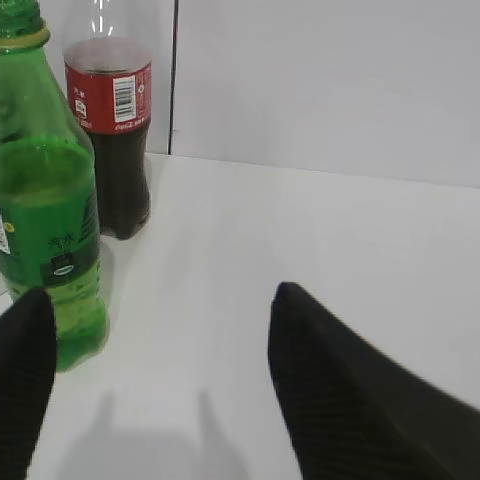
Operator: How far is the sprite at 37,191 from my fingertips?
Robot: 4.5 inches.
